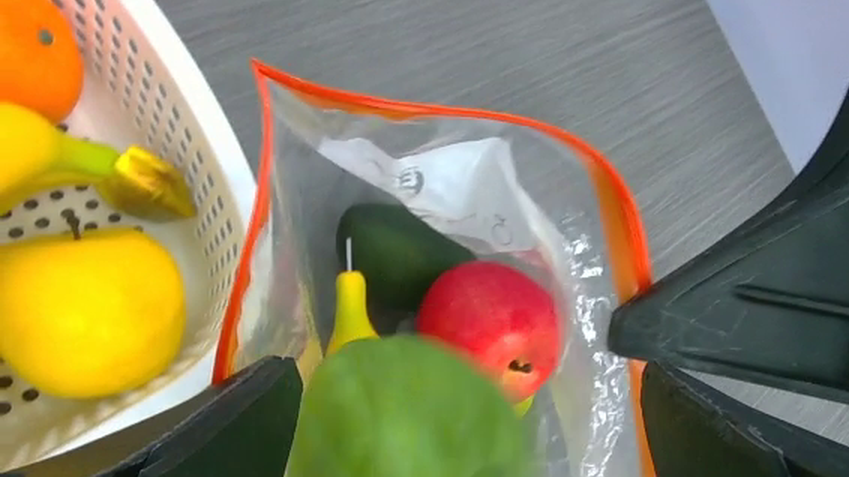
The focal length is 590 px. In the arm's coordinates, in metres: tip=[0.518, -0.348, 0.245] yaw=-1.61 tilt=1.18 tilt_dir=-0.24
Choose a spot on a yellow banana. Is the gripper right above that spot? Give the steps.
Yellow banana: at (41, 158)
Spot straight below the gripper: (307, 416)
Gap right in the picture ≈ -0.127 m
Gap up in the picture ≈ 0.093 m
Picture right, in the arm's axes = (cos(yaw), sin(yaw)) = (cos(-1.61), sin(-1.61)) = (-0.039, -0.999)
Picture up, in the arm's axes = (-sin(yaw), cos(yaw)) = (0.999, -0.039)
Move = gap right × picture right + gap up × picture up = -0.127 × (-0.039, -0.999) + 0.093 × (0.999, -0.039) = (0.098, 0.123) m
New position = tip + move = (0.518, -0.348) + (0.098, 0.123) = (0.616, -0.225) m
Distance to move = √(0.098² + 0.123²) = 0.157 m
Lined up (within 0.02 m)? 0.157 ≥ 0.02, so no
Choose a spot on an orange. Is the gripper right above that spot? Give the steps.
Orange: at (41, 62)
Spot straight below the gripper: (307, 416)
Gap right in the picture ≈ -0.139 m
Gap up in the picture ≈ 0.147 m
Picture right, in the arm's axes = (cos(yaw), sin(yaw)) = (cos(-1.61), sin(-1.61)) = (-0.039, -0.999)
Picture up, in the arm's axes = (-sin(yaw), cos(yaw)) = (0.999, -0.039)
Move = gap right × picture right + gap up × picture up = -0.139 × (-0.039, -0.999) + 0.147 × (0.999, -0.039) = (0.152, 0.133) m
New position = tip + move = (0.518, -0.348) + (0.152, 0.133) = (0.670, -0.215) m
Distance to move = √(0.152² + 0.133²) = 0.202 m
Lined up (within 0.02 m)? 0.202 ≥ 0.02, so no
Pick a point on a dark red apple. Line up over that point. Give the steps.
Dark red apple: at (485, 308)
Spot straight below the gripper: (307, 416)
Gap right in the picture ≈ 0.062 m
Gap up in the picture ≈ 0.047 m
Picture right, in the arm's axes = (cos(yaw), sin(yaw)) = (cos(-1.61), sin(-1.61)) = (-0.039, -0.999)
Picture up, in the arm's axes = (-sin(yaw), cos(yaw)) = (0.999, -0.039)
Move = gap right × picture right + gap up × picture up = 0.062 × (-0.039, -0.999) + 0.047 × (0.999, -0.039) = (0.045, -0.064) m
New position = tip + move = (0.518, -0.348) + (0.045, -0.064) = (0.563, -0.412) m
Distance to move = √(0.045² + (-0.064)²) = 0.078 m
Lined up to begin with (within 0.02 m)? 0.078 ≥ 0.02, so no
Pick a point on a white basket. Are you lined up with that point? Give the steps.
White basket: at (147, 98)
Spot straight below the gripper: (307, 416)
Gap right in the picture ≈ -0.098 m
Gap up in the picture ≈ 0.147 m
Picture right, in the arm's axes = (cos(yaw), sin(yaw)) = (cos(-1.61), sin(-1.61)) = (-0.039, -0.999)
Picture up, in the arm's axes = (-sin(yaw), cos(yaw)) = (0.999, -0.039)
Move = gap right × picture right + gap up × picture up = -0.098 × (-0.039, -0.999) + 0.147 × (0.999, -0.039) = (0.151, 0.092) m
New position = tip + move = (0.518, -0.348) + (0.151, 0.092) = (0.669, -0.256) m
Distance to move = √(0.151² + 0.092²) = 0.177 m
Lined up (within 0.02 m)? 0.177 ≥ 0.02, so no
